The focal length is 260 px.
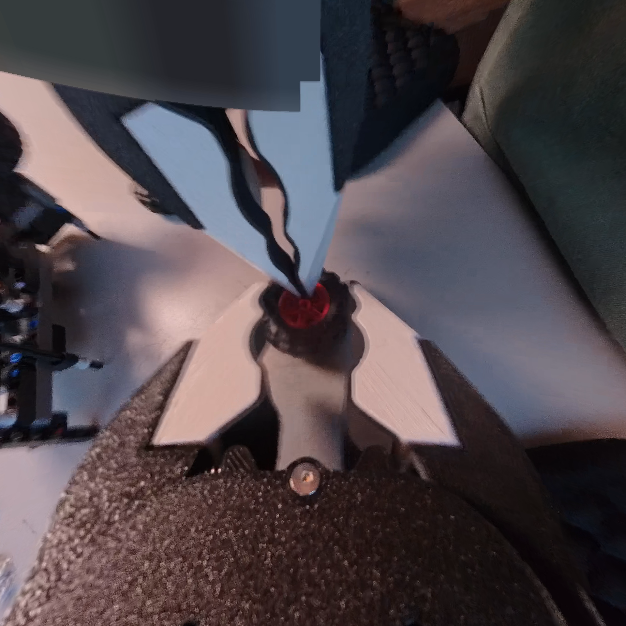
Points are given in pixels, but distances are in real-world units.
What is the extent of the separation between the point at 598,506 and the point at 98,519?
16.7 centimetres

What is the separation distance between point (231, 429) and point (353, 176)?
20.1cm

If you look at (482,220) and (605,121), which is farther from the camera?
(482,220)

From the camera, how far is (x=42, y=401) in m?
0.138

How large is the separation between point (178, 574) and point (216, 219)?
0.104 m

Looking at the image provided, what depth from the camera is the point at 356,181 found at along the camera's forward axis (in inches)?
8.00

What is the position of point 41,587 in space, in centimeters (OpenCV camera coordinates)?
(-4.2, 4.3, 4.1)

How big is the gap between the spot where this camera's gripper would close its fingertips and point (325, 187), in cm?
6.3

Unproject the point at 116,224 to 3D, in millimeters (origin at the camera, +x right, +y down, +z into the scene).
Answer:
(-170, -77, 227)

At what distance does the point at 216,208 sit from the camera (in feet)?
0.339

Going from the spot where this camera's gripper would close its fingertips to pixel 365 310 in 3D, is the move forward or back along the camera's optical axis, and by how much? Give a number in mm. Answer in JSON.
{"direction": "back", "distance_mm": 42}

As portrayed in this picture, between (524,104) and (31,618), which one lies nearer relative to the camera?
(31,618)

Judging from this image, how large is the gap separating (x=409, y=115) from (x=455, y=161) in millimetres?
52

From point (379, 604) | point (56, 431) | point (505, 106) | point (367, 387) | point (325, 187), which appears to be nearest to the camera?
point (379, 604)

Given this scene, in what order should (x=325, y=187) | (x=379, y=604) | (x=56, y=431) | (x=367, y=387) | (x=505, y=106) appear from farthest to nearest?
(x=505, y=106) > (x=56, y=431) > (x=325, y=187) > (x=367, y=387) > (x=379, y=604)

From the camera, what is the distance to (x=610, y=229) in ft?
0.388

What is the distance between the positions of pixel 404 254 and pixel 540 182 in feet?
0.259

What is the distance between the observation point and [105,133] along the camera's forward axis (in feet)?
0.274

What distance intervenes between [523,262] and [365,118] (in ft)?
0.487

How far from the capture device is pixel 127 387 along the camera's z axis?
0.569 feet

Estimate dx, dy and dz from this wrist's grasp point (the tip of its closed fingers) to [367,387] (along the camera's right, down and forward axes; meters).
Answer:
(0.016, 0.036, -0.076)

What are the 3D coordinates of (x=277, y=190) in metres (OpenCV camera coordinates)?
(-0.029, -0.099, 0.213)

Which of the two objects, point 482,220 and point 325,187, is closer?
point 325,187

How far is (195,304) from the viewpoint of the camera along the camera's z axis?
188 mm

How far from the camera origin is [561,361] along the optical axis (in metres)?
0.140

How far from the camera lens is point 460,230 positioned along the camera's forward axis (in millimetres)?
176

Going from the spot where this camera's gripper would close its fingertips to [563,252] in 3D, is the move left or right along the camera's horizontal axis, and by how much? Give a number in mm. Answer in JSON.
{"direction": "right", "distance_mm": 139}
